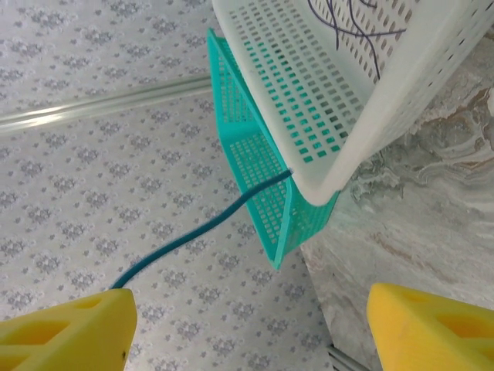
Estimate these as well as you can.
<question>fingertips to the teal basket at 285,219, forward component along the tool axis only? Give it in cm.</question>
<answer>23.7</answer>
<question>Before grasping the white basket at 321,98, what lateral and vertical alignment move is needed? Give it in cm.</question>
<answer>right 7.6 and up 2.0</answer>
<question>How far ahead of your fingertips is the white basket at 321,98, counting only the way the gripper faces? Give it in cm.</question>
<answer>25.2</answer>
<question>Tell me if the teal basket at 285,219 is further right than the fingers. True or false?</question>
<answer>true</answer>
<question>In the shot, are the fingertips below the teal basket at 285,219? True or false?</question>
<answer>true</answer>
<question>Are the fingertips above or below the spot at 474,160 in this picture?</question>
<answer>below</answer>
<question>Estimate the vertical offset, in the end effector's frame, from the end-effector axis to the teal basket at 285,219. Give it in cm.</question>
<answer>down 11.7</answer>
